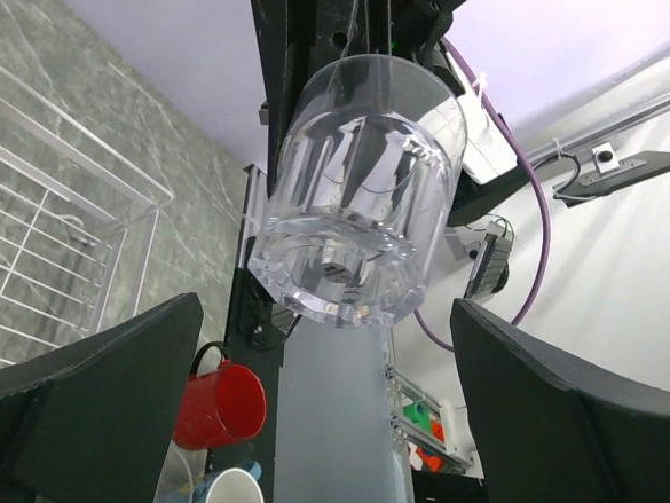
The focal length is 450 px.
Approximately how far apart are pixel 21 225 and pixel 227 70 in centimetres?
44.3

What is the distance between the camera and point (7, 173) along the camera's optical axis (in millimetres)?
482

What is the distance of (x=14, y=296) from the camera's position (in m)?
0.438

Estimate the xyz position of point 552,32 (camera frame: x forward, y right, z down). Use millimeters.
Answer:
(782, 386, -388)

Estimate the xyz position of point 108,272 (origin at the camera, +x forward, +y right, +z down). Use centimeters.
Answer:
(53.4, -27.0, 2.5)

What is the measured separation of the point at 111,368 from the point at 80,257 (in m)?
0.488

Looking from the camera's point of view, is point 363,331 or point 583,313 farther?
point 583,313

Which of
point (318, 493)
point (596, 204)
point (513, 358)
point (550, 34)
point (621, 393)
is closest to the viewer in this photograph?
point (621, 393)

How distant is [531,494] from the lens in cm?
8.5

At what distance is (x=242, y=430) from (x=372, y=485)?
43.2cm

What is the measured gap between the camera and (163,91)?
0.772 meters

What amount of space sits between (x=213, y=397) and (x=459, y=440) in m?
0.925

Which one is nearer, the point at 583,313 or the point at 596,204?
the point at 596,204

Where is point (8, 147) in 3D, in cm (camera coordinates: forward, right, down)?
(49.5, -36.0, -11.5)

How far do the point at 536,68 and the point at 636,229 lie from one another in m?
0.688

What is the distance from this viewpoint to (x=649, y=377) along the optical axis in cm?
194.3

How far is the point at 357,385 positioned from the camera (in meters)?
0.944

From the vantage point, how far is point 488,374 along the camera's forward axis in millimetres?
110

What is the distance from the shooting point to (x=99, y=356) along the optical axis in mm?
91

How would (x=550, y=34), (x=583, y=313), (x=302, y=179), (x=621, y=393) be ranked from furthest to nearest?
(x=583, y=313), (x=550, y=34), (x=302, y=179), (x=621, y=393)

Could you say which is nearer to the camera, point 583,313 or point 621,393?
point 621,393

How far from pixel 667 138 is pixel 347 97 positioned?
1136mm

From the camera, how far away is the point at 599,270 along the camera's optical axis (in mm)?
1368
